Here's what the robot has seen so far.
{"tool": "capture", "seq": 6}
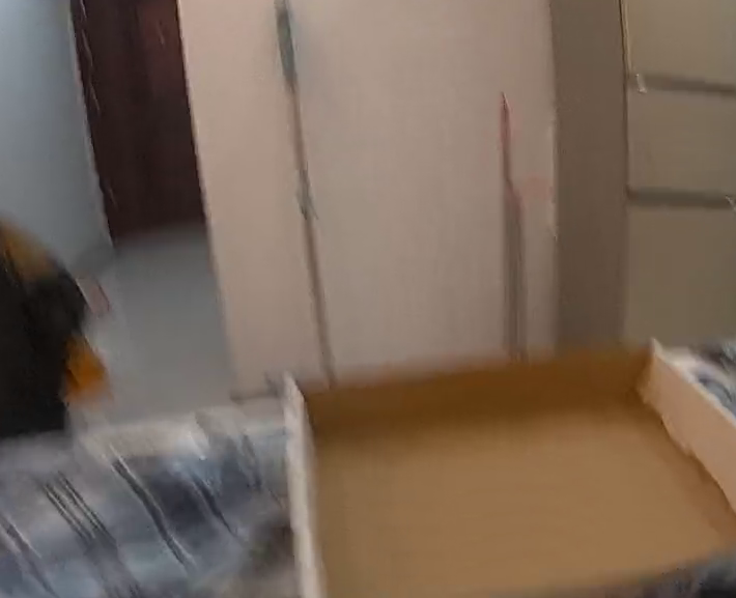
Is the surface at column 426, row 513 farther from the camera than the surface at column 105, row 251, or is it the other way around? the surface at column 105, row 251
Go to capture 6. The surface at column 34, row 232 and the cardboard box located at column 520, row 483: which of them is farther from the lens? the surface at column 34, row 232
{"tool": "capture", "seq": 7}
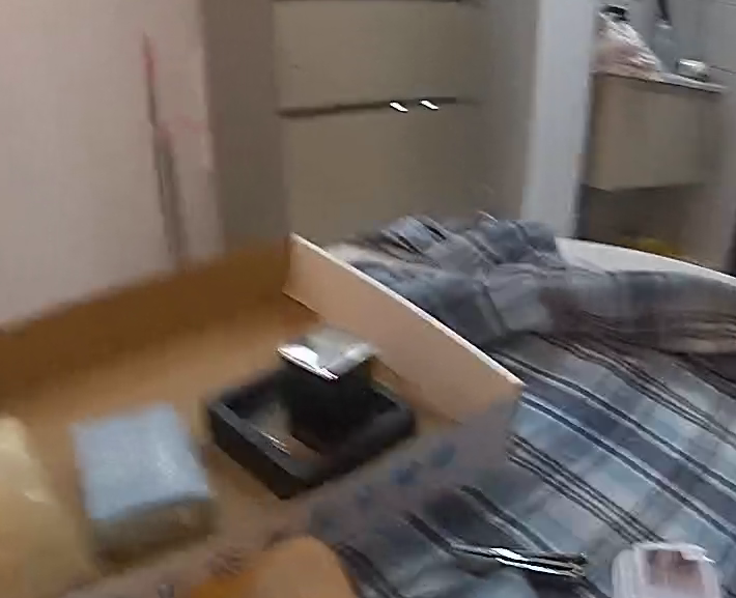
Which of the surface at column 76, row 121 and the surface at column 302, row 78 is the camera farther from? the surface at column 76, row 121
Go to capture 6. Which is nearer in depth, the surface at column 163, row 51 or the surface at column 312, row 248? the surface at column 312, row 248
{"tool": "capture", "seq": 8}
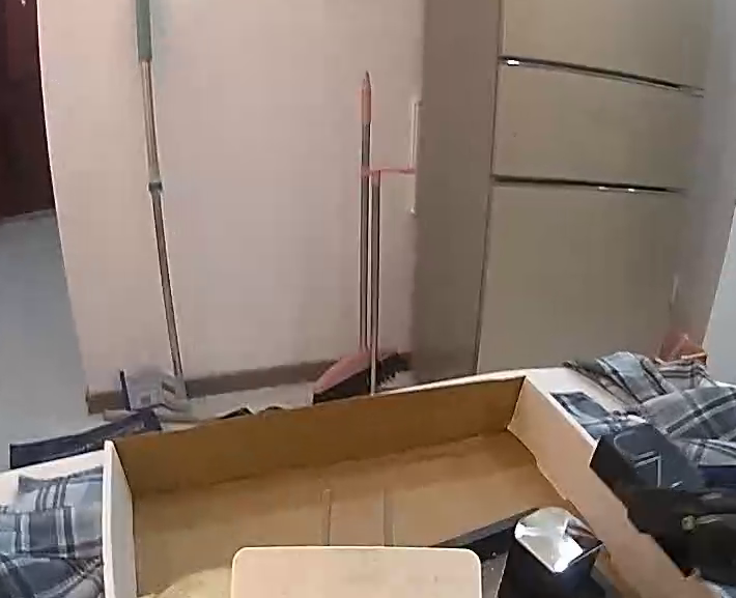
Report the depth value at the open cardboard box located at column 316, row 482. 1.1 ft
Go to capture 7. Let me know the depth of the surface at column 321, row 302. 1.2 ft
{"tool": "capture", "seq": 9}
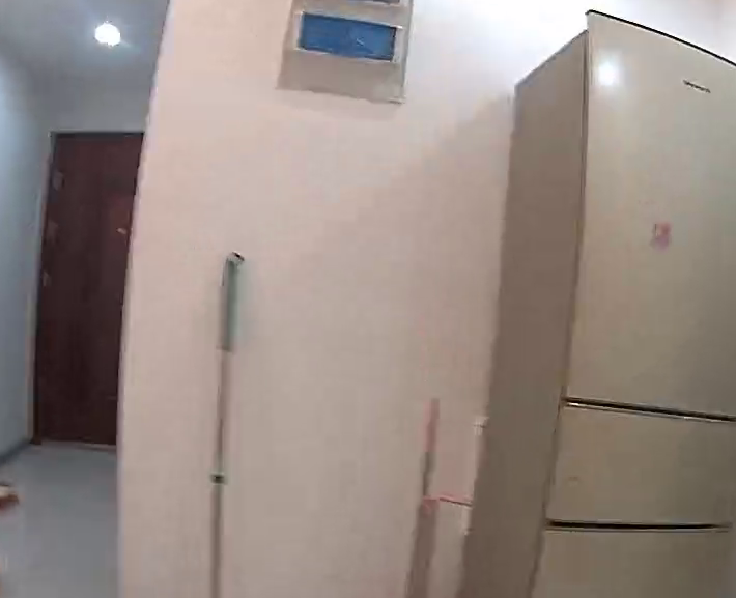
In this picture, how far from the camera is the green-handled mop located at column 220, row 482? 4.9 ft
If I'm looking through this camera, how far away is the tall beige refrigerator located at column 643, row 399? 3.9 ft
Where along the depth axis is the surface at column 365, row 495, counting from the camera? 5.2 ft
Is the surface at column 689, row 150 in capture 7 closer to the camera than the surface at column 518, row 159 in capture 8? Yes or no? no
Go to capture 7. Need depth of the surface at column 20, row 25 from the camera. 4.2 ft
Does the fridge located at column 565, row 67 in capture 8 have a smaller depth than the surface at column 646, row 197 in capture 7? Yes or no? yes
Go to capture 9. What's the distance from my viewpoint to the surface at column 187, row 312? 5.0 ft
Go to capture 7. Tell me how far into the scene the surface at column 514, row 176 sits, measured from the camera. 5.9 ft
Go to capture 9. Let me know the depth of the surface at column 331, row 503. 5.1 ft
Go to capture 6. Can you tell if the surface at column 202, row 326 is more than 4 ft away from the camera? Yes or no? yes
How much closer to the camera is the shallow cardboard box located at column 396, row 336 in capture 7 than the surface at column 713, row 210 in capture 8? 4.1 ft
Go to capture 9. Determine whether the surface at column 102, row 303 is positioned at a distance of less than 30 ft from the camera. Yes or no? yes
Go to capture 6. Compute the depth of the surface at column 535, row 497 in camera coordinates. 1.1 ft
